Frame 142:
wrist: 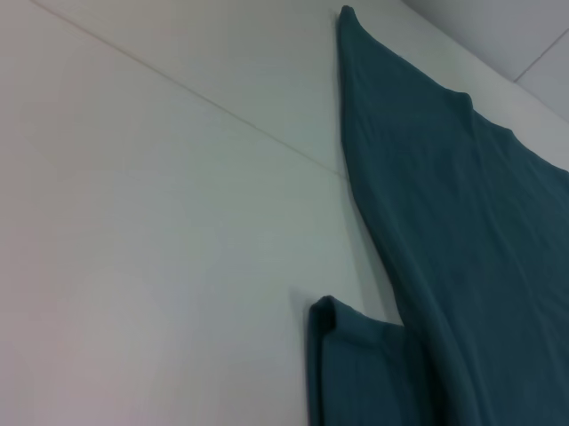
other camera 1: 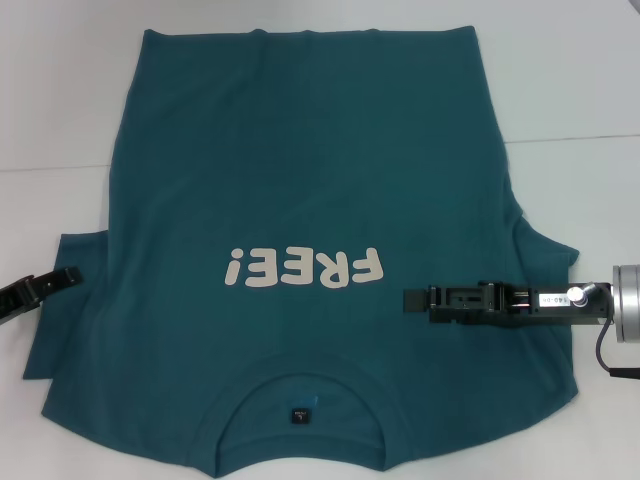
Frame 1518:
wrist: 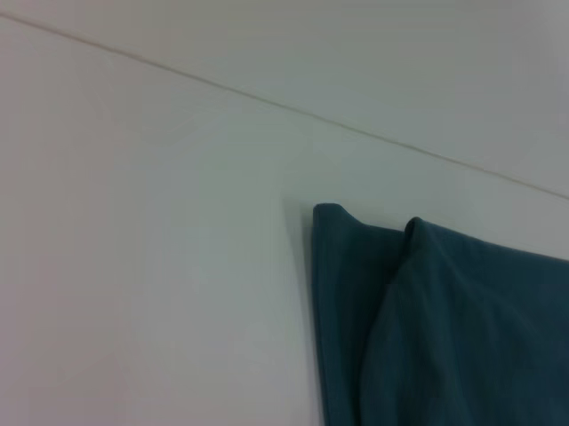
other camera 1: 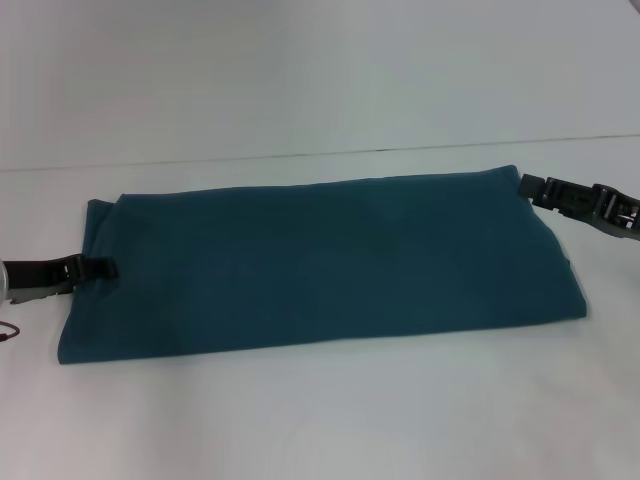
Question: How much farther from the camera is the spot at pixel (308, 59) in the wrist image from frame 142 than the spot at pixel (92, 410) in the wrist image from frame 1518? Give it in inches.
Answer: 11.4

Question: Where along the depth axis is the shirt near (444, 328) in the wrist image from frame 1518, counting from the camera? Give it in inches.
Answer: 9.5

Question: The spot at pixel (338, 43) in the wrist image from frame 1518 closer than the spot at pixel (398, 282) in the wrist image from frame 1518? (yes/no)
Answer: No

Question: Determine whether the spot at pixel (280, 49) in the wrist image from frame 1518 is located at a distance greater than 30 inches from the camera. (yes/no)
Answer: No

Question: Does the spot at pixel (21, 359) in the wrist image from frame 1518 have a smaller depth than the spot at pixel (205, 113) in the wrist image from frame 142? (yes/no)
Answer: Yes

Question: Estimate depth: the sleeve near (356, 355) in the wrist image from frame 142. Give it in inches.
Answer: 10.0

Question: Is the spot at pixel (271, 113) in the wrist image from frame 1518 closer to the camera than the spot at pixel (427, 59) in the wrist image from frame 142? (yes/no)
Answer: Yes

